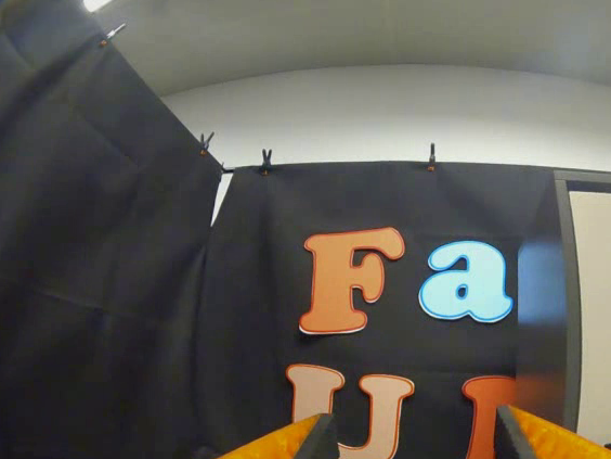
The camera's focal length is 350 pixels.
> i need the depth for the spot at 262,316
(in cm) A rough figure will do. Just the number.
91
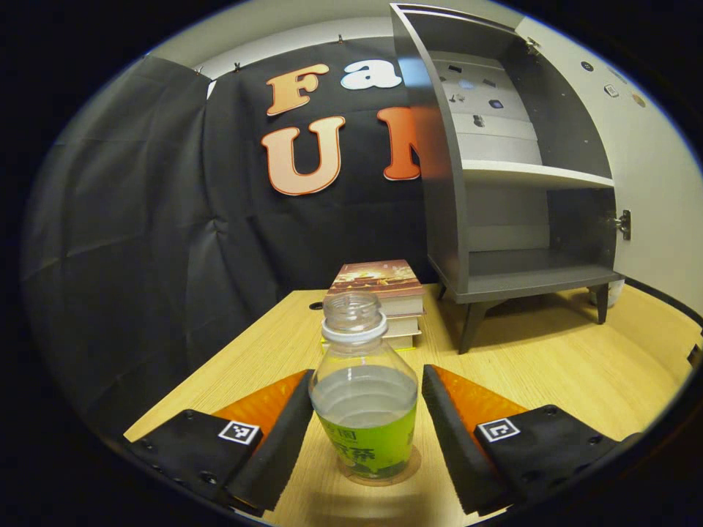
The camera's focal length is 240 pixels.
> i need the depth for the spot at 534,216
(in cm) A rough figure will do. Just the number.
46
